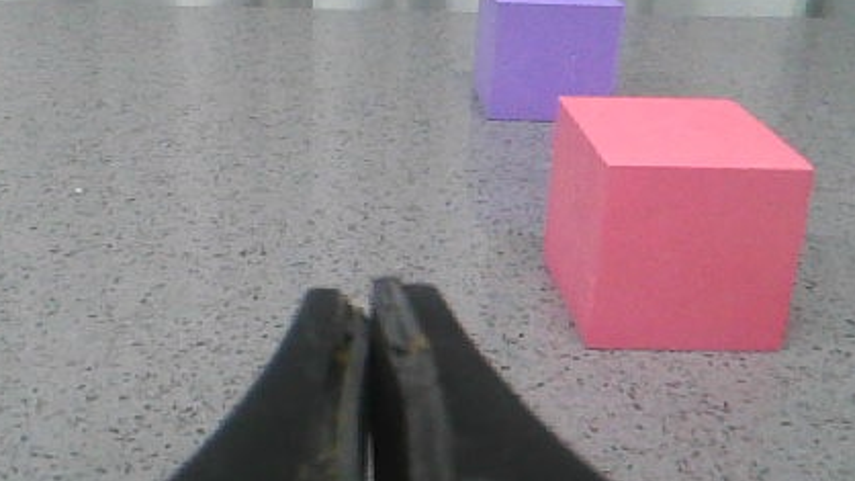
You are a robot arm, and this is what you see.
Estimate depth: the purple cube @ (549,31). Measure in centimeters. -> 48.1 centimeters
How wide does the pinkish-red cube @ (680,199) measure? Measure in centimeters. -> 8.3 centimeters
